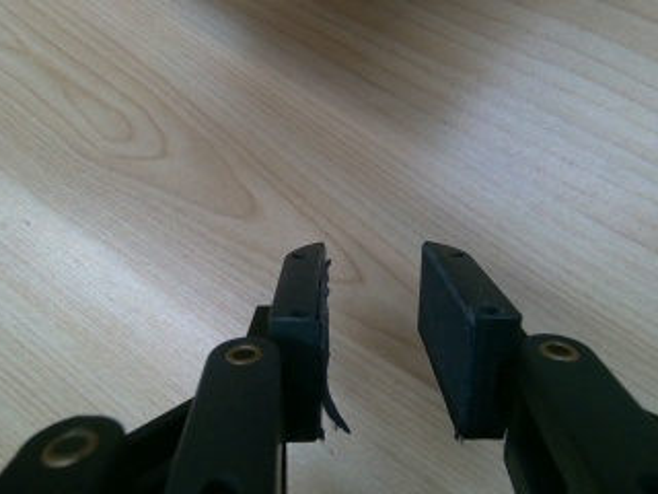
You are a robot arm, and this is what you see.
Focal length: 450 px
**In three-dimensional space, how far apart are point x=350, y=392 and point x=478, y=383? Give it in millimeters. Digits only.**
64

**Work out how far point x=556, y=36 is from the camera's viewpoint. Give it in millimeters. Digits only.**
140

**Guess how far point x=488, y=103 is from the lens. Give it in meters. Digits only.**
0.139

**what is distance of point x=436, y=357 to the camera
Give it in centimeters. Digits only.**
8.8

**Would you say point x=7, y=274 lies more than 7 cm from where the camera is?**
yes

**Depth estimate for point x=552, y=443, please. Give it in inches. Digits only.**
2.2

